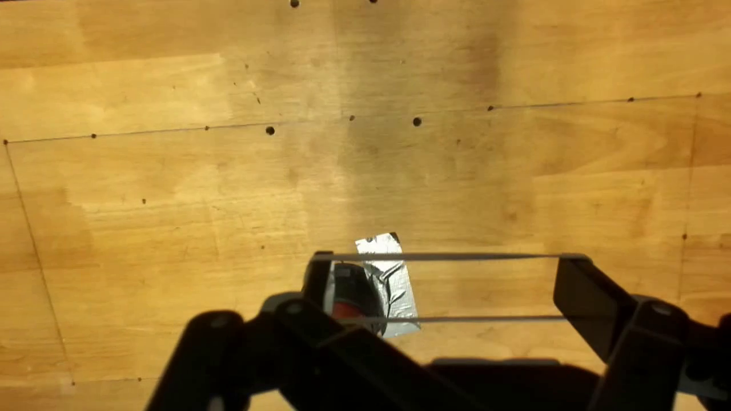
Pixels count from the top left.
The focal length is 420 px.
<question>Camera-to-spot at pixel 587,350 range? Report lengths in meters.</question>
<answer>0.504 m</answer>
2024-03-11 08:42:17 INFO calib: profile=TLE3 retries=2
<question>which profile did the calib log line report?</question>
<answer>TLE3</answer>
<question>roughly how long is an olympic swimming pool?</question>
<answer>An Olympic pool is 50 metres long.</answer>
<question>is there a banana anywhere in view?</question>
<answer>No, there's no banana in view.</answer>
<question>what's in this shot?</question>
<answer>A top-down view of a wooden surface with small dark holes and thin lines, a black gripper at the bottom, and a wrinkled silver item beside a dark object between its fingers.</answer>
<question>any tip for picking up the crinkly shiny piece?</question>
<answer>Pinch gently, it may tear</answer>
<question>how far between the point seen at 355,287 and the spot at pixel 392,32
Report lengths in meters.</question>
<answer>0.267 m</answer>
